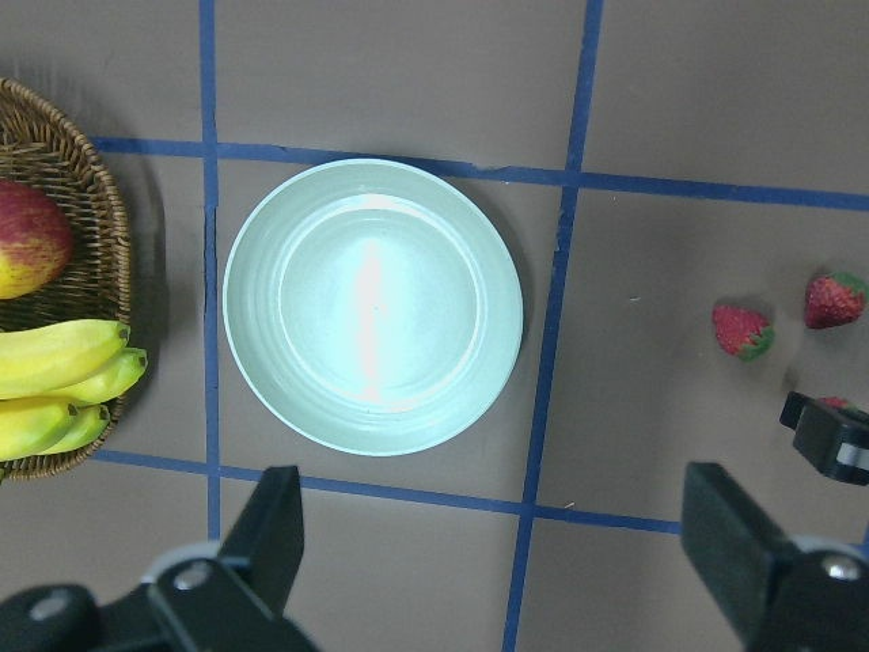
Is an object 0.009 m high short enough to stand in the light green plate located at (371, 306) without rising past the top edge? yes
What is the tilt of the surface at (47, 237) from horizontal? 83 deg
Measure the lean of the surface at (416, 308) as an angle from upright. 89 deg
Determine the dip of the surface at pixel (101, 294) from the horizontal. 33 deg
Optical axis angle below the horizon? 73 deg
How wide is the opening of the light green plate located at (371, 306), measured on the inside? 0.188 m
